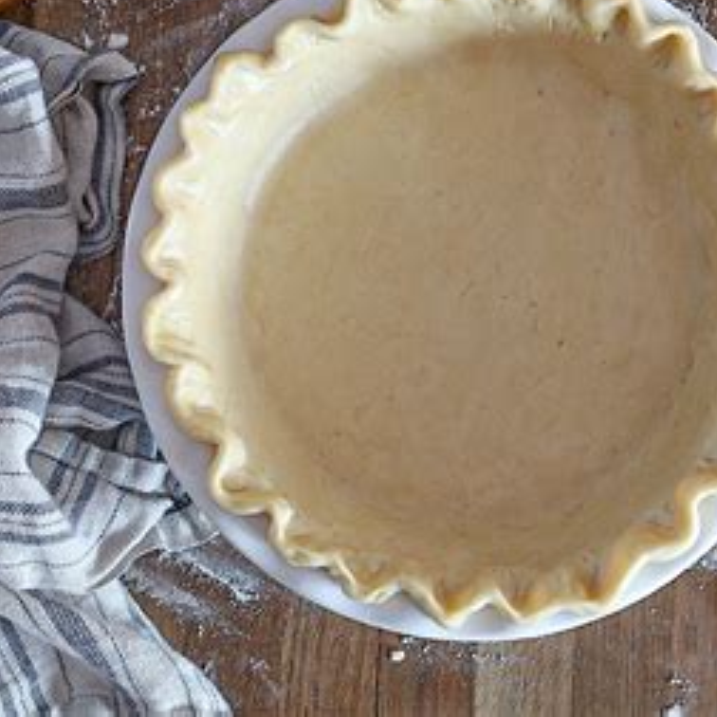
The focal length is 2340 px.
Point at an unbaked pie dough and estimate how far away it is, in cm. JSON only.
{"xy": [476, 288], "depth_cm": 93.9}
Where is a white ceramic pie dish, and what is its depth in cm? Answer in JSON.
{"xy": [200, 456], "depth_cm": 90.0}
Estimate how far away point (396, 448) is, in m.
0.93
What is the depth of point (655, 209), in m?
0.93
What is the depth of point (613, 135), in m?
0.94
